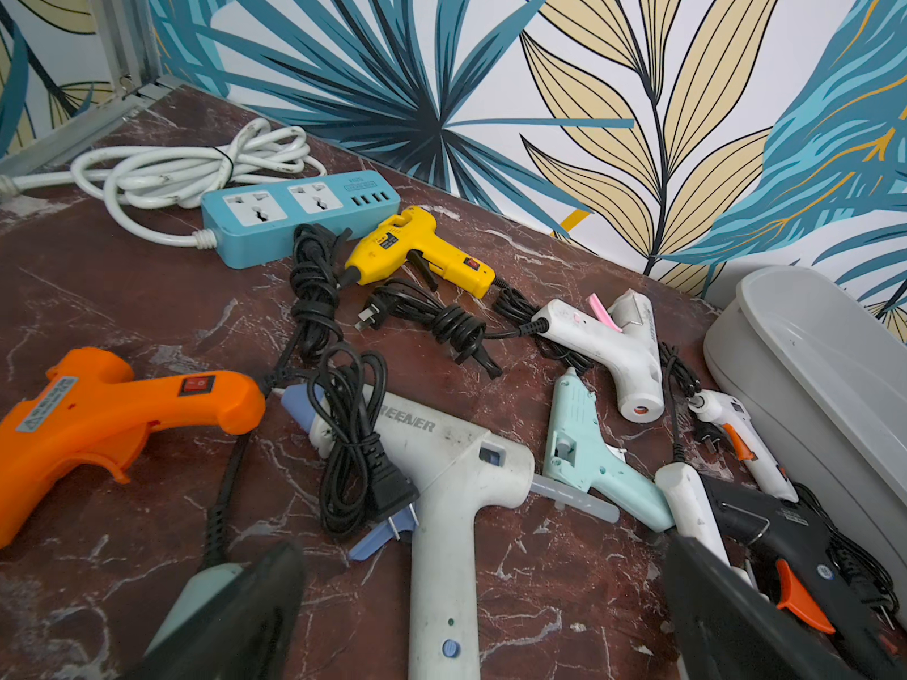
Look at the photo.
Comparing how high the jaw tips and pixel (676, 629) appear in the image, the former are higher.
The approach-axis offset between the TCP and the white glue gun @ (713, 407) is 24.4 cm.
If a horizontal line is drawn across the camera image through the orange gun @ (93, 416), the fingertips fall below it.
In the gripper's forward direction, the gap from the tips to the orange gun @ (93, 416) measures 8.4 cm.
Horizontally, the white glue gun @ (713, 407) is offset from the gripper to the right.
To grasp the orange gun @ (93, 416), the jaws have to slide left.
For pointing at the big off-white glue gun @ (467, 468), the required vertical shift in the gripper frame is down.
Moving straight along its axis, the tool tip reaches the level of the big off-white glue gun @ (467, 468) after 11.3 cm.
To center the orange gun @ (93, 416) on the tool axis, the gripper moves 18.6 cm left and 2.5 cm down.
